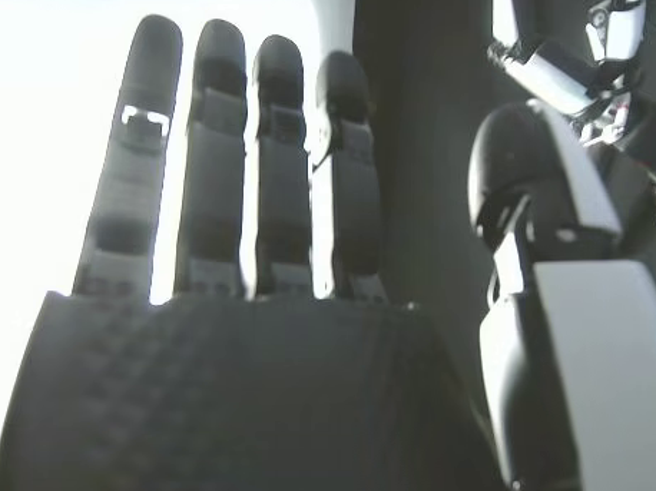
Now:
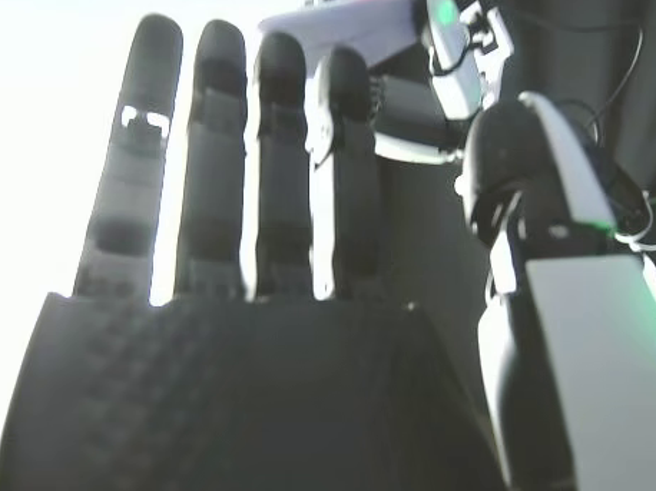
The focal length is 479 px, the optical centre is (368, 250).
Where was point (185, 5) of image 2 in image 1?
out of view
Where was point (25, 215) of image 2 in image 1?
[28, 207]
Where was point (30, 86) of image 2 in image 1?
[35, 78]
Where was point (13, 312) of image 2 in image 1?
[16, 304]
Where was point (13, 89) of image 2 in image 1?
[18, 81]
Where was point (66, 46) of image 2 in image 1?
[71, 38]
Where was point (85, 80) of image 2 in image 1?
[89, 73]
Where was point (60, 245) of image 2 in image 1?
[64, 237]
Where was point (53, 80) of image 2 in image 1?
[58, 73]
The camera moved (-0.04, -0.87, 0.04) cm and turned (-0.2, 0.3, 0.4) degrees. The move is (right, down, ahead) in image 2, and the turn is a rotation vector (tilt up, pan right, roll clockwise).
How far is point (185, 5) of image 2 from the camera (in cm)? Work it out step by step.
In image 1: out of view, so can't triangulate
Estimated depth ≈ 55.2 cm
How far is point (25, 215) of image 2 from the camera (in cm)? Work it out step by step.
In image 1: (28, 207)
Lens distortion: too large to triangulate
Estimated depth ≈ 52.1 cm
